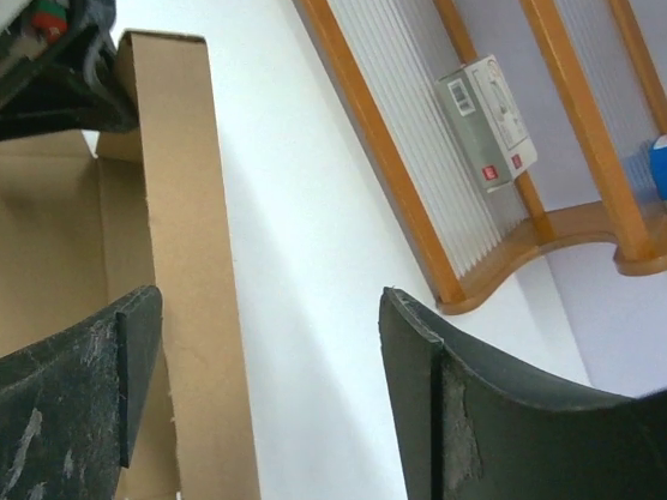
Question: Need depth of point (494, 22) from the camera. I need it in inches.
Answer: 20.4

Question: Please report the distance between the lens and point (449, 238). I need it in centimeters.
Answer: 48.5

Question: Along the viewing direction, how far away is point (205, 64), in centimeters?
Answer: 19.5

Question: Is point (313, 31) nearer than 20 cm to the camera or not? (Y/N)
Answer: N.

